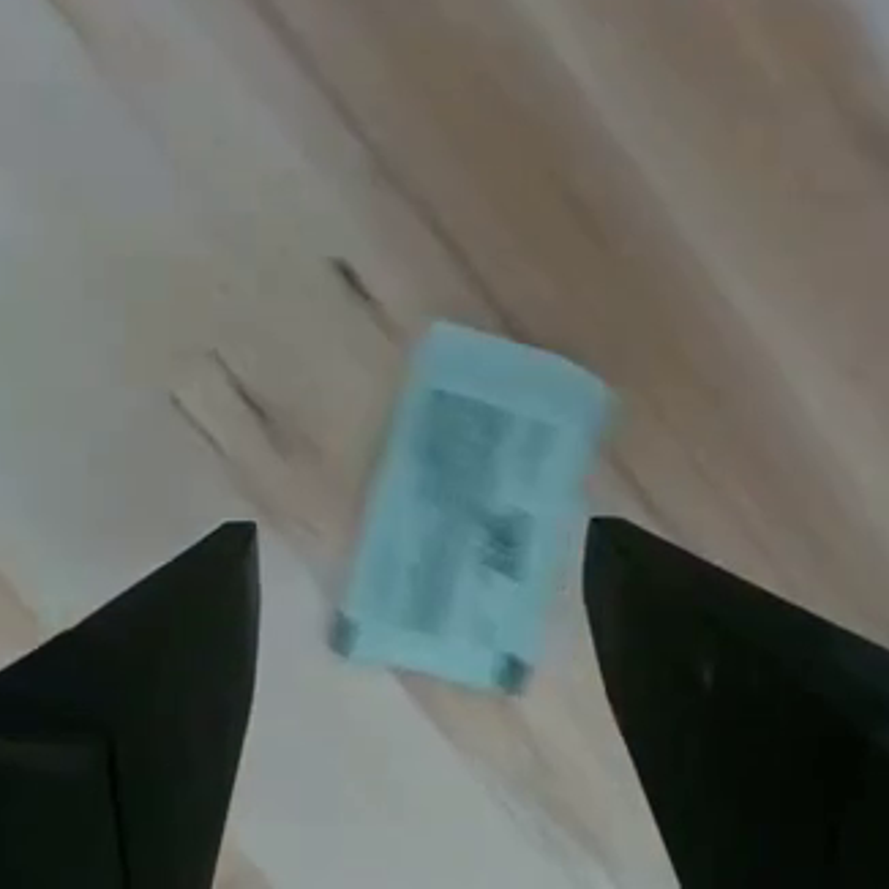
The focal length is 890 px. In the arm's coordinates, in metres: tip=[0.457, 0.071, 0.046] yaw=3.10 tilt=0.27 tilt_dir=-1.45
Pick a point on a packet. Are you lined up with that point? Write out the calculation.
Packet: at (470, 505)
Going straight down, the gripper lands at: (422, 501)
Gap right in the picture ≈ 0.008 m
Gap up in the picture ≈ -0.001 m
Picture right, in the arm's axes = (cos(yaw), sin(yaw)) = (cos(3.10), sin(3.10)) = (-0.999, 0.042)
Picture up, in the arm's axes = (-sin(yaw), cos(yaw)) = (-0.042, -0.999)
Move = gap right · picture right + gap up · picture up = 0.008 · (-0.999, 0.042) + (-0.001) · (-0.042, -0.999) = (-0.008, 0.001) m
New position = tip + move = (0.457, 0.071) + (-0.008, 0.001) = (0.449, 0.072) m
Distance to move = √((-0.008)² + 0.001²) = 0.008 m
Lined up (within 0.02 m)? 0.008 < 0.02, so yes
